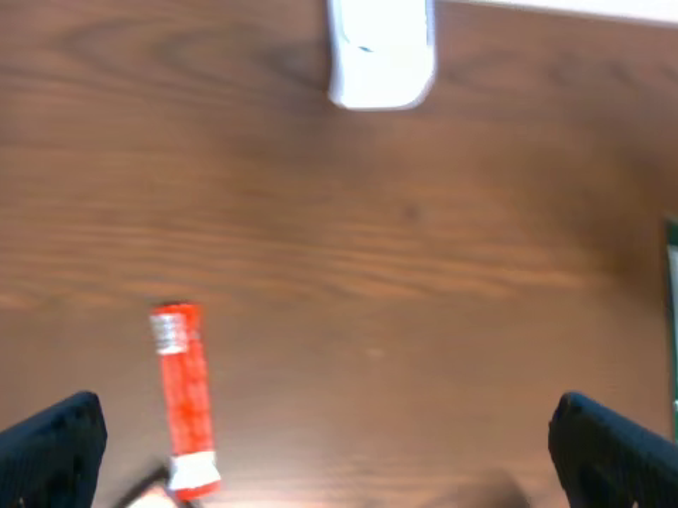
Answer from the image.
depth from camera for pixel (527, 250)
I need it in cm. Roughly 49.0 cm
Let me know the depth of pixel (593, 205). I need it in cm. Roughly 52.2 cm
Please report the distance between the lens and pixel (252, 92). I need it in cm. Roughly 45.9 cm
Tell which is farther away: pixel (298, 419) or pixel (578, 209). Pixel (578, 209)
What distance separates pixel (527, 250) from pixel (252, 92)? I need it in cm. Roughly 32.9 cm
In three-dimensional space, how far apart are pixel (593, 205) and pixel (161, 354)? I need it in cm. Roughly 48.0 cm
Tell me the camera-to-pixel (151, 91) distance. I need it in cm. Roughly 43.6 cm
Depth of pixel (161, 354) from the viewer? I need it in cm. Roughly 38.7 cm
